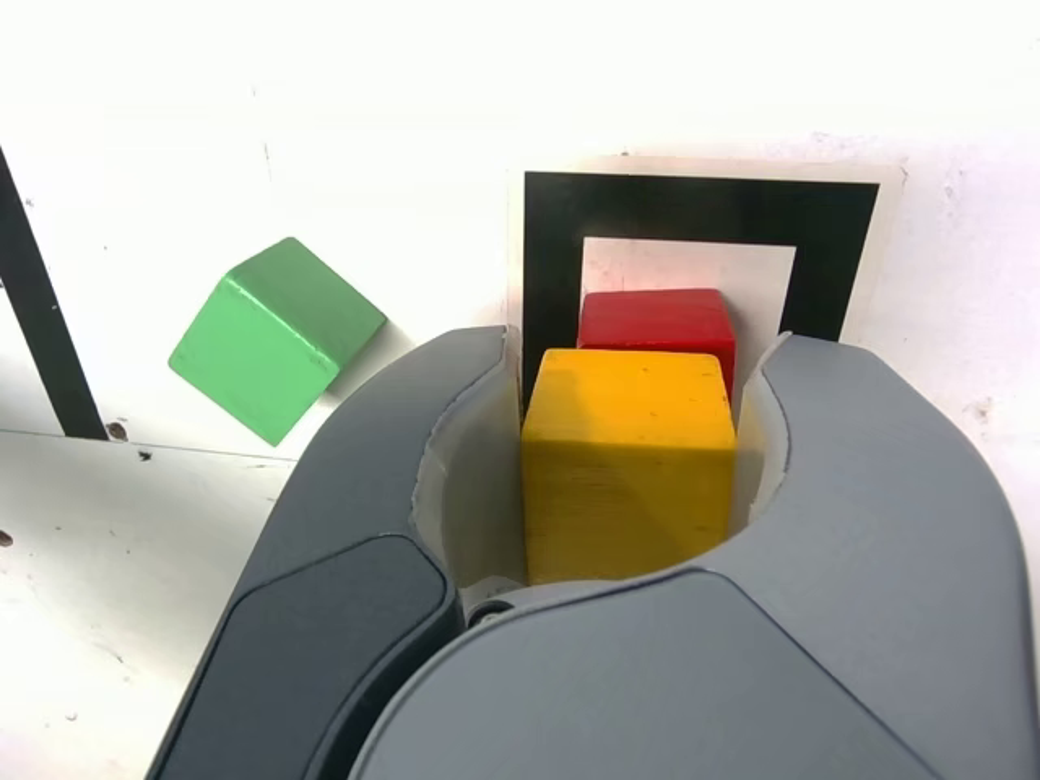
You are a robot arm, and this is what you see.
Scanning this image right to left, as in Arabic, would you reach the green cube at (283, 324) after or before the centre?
after

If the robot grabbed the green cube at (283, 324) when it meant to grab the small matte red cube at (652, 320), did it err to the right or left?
left

